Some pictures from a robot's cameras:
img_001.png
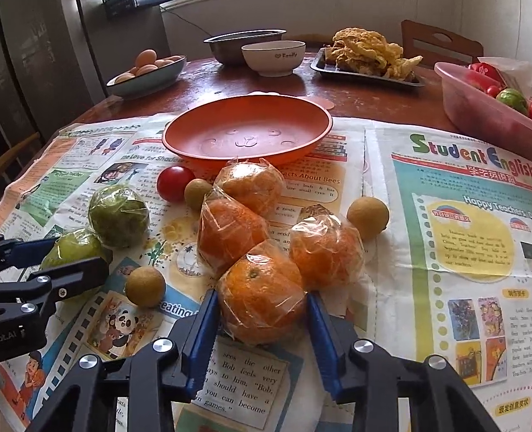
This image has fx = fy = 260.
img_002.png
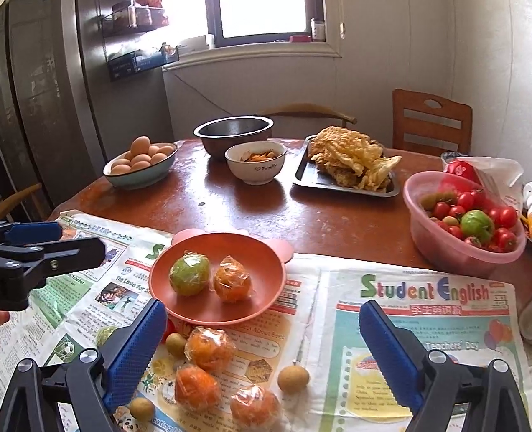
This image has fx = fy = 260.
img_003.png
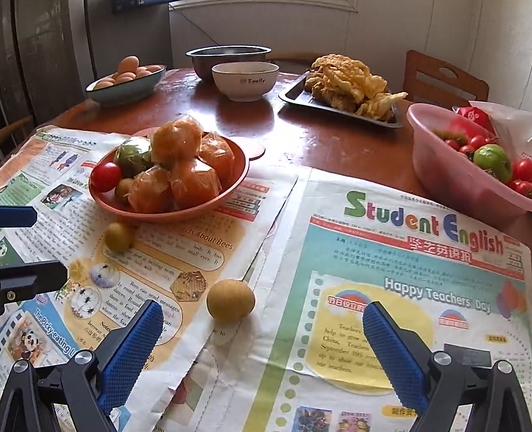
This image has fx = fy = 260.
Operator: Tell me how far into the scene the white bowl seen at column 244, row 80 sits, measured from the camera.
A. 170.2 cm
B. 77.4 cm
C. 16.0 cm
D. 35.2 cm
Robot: D
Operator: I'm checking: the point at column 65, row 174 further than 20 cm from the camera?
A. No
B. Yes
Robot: B
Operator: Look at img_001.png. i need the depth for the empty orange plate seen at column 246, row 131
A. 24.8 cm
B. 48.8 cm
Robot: A
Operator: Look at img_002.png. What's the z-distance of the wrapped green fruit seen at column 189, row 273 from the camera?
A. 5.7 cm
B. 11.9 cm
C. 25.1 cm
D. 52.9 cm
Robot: C
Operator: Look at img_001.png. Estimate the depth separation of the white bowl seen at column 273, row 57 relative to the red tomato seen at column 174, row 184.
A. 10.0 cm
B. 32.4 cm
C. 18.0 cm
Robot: C
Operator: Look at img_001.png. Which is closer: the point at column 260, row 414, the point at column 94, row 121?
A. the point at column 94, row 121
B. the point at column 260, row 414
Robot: B
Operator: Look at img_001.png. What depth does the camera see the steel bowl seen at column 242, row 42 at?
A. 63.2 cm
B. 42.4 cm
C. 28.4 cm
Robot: B
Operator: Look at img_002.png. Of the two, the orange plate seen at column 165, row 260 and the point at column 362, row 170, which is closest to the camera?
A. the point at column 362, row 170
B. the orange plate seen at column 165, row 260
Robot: B
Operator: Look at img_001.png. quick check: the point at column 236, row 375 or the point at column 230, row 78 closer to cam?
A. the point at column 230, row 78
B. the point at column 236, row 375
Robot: B
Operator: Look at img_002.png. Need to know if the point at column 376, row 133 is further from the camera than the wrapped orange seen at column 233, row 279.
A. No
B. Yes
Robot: B
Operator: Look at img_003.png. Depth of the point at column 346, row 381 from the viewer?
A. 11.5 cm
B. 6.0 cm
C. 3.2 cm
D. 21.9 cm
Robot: A
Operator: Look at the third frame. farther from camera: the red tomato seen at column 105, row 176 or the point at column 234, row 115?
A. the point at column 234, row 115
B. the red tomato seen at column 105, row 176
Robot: A
